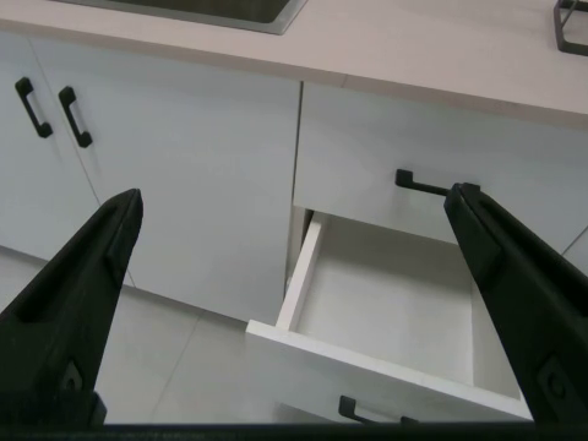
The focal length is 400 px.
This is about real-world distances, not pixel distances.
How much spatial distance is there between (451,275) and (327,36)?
49.7 centimetres

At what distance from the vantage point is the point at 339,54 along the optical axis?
0.477 meters

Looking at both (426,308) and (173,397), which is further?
(173,397)

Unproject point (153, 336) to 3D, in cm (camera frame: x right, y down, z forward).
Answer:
(-36.1, 29.7, 100.0)

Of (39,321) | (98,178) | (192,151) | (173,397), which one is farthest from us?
(173,397)

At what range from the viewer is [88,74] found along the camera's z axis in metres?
0.549

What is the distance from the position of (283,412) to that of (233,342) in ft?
0.681

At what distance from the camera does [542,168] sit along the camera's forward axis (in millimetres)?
487

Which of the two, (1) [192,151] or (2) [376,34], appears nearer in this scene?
(2) [376,34]

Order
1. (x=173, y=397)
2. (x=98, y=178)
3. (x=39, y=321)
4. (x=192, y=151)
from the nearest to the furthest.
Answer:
1. (x=39, y=321)
2. (x=192, y=151)
3. (x=98, y=178)
4. (x=173, y=397)

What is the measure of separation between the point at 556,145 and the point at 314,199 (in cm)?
30.4

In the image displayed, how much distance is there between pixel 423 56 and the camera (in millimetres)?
483

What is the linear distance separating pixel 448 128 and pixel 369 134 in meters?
0.091

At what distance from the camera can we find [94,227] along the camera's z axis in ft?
0.340

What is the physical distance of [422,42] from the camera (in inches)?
20.26

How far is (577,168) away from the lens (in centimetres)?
47.6

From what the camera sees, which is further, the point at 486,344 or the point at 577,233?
the point at 486,344

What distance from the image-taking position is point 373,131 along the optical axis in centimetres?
50.5

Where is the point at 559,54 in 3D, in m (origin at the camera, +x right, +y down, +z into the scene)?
(0.319, -0.200, 0.506)

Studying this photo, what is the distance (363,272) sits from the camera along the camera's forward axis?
0.765m

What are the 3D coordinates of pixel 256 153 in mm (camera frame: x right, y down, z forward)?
(-55, -96, 574)

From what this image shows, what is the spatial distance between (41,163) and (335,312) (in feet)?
2.004

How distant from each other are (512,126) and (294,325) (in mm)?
383
